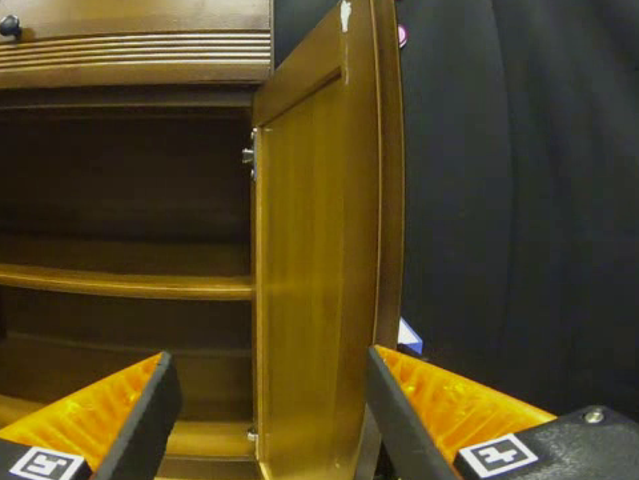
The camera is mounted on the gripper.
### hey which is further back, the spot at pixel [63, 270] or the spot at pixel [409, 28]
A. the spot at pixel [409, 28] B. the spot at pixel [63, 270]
A

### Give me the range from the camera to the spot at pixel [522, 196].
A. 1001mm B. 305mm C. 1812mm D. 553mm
A

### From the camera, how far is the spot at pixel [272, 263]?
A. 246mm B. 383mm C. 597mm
B

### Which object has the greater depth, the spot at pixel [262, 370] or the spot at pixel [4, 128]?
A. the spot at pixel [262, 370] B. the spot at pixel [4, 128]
B

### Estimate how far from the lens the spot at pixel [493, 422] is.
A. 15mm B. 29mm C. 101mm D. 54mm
C

